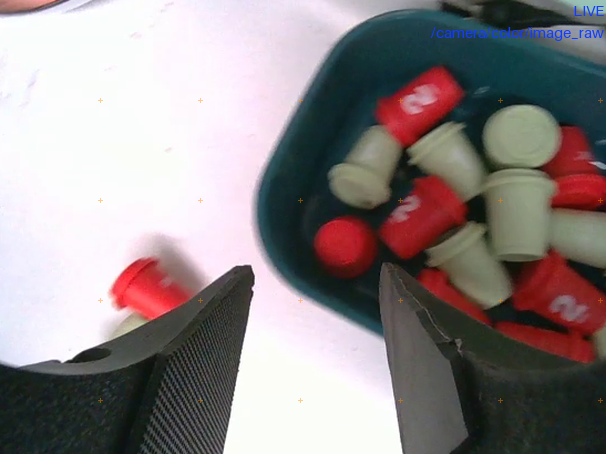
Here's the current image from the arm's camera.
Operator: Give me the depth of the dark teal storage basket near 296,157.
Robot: around 9 inches
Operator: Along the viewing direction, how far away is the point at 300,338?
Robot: around 10 inches
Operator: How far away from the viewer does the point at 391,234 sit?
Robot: around 9 inches
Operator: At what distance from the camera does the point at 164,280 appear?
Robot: around 10 inches
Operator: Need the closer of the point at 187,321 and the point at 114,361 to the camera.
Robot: the point at 114,361
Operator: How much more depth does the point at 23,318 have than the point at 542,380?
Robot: around 10 inches
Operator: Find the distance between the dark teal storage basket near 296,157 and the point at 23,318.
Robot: around 9 inches
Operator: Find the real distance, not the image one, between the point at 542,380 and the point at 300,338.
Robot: around 9 inches
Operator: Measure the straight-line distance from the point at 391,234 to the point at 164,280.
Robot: around 5 inches
